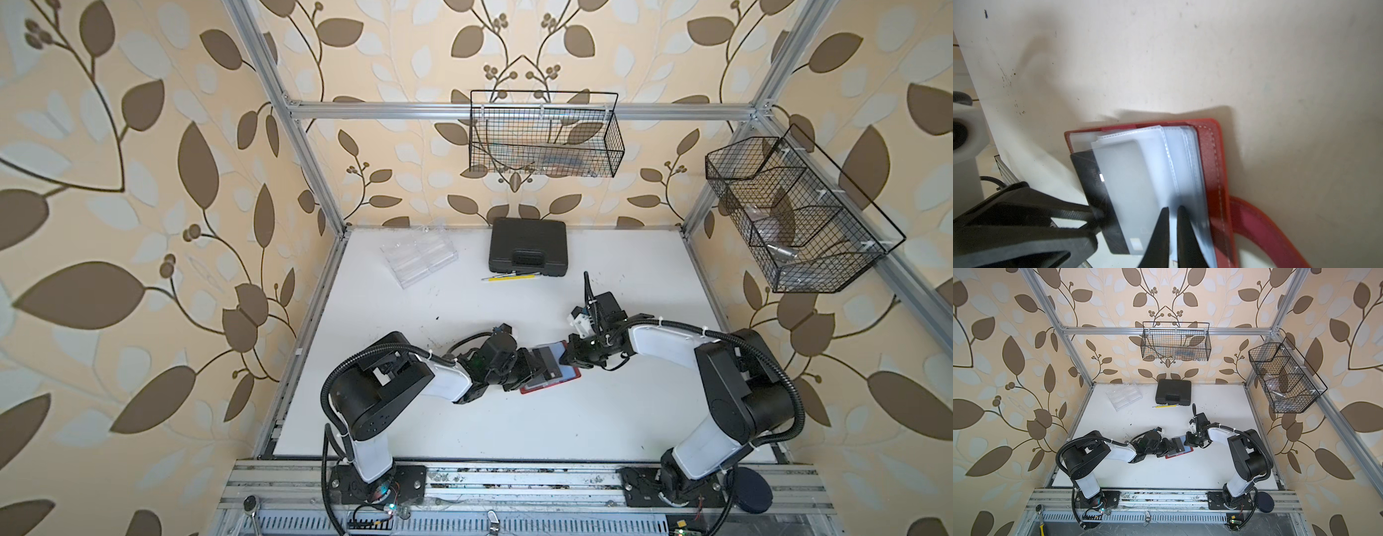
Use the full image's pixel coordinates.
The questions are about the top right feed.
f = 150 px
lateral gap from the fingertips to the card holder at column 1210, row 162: right: 19 mm
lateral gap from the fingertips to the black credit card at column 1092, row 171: left: 64 mm
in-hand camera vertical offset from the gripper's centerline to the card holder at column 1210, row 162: up: 40 mm
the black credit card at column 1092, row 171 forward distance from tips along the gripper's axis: 30 mm
